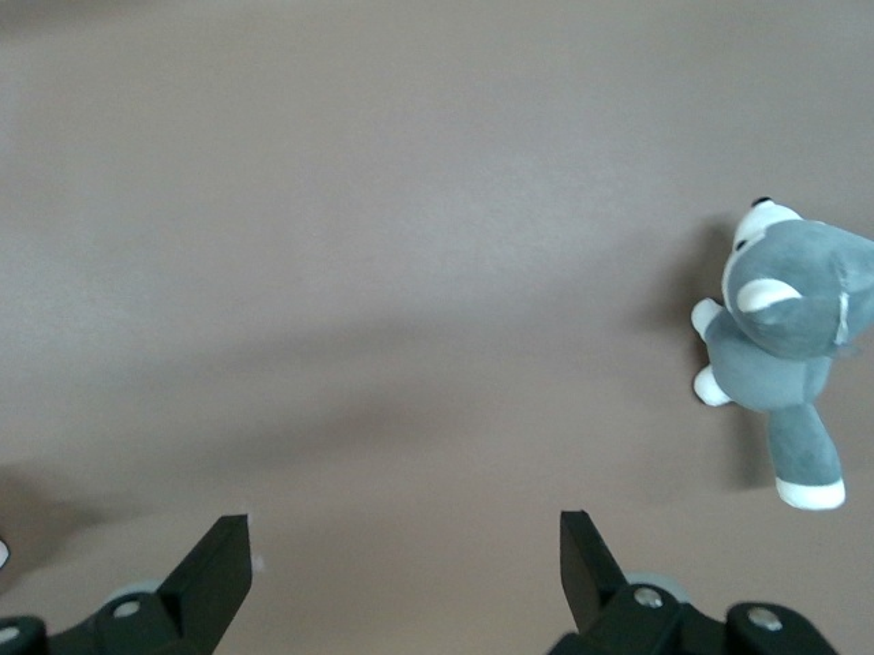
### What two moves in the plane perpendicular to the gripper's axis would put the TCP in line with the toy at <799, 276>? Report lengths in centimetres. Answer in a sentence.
Go 28.6 centimeters right and 7.3 centimeters up.

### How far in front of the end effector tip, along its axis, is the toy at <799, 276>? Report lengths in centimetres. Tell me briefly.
24.1 centimeters forward.

